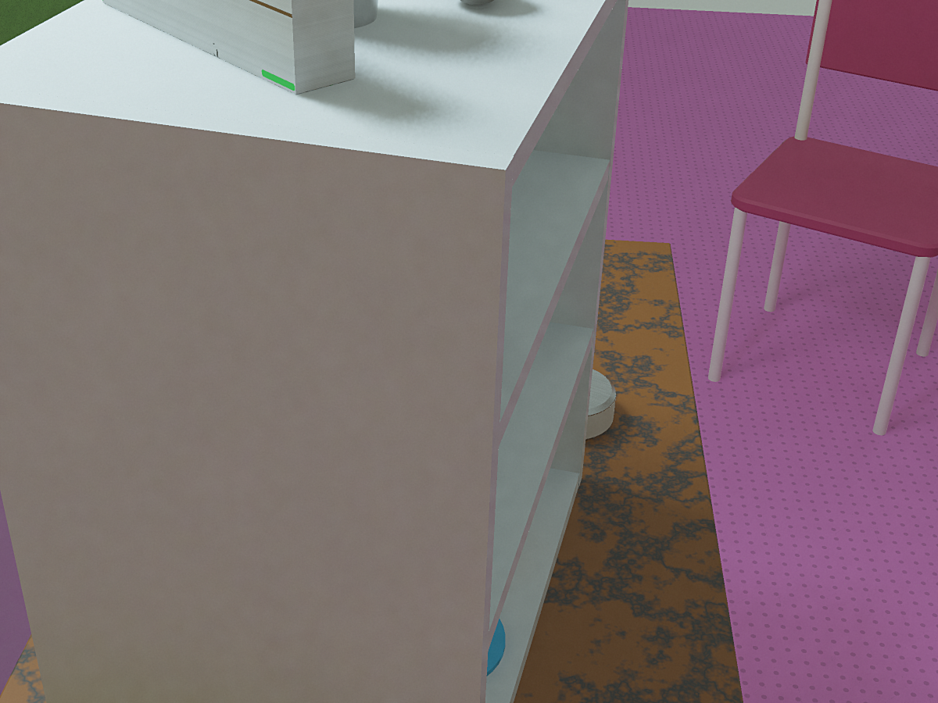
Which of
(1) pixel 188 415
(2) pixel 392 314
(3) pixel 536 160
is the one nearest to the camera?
(2) pixel 392 314

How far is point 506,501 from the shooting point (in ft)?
2.629

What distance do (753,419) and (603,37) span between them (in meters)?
1.958

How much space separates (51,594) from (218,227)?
29.8 cm

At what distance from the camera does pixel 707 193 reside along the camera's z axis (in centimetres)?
371.1

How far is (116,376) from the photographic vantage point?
25.66 inches

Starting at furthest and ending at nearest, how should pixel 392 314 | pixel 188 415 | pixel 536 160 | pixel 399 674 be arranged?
pixel 536 160 → pixel 399 674 → pixel 188 415 → pixel 392 314

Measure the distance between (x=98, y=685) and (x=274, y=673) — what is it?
0.131m

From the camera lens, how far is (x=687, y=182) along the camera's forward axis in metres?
3.774

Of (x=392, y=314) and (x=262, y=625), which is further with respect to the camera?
(x=262, y=625)

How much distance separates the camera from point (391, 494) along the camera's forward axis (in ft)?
2.116

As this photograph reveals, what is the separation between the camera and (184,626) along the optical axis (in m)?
0.740

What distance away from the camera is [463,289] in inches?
22.44

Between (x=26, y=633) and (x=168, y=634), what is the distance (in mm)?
1130

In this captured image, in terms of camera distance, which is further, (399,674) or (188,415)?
(399,674)

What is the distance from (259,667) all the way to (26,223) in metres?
0.297

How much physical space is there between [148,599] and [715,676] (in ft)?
1.342

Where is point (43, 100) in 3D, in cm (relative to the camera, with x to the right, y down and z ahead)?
(-20.1, -11.9, 58.6)

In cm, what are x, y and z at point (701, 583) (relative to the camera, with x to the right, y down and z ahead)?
(18.3, 18.2, 97.6)

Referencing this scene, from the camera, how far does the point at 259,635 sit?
0.727 m

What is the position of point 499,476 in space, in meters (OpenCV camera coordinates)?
(0.020, 0.083, 0.824)

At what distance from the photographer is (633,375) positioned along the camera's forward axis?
4.027ft
